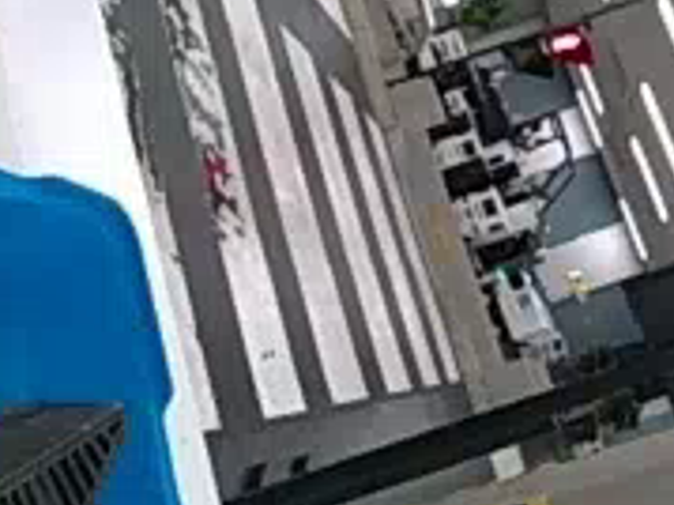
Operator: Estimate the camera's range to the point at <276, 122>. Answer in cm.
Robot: 400.5 cm
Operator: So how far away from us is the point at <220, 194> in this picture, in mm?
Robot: 3025 mm
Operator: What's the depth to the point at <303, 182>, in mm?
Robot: 4104 mm
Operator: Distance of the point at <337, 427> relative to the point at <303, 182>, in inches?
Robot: 49.9 in
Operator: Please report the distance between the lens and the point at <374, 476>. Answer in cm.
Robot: 172.8 cm
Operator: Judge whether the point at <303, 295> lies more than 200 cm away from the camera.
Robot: Yes
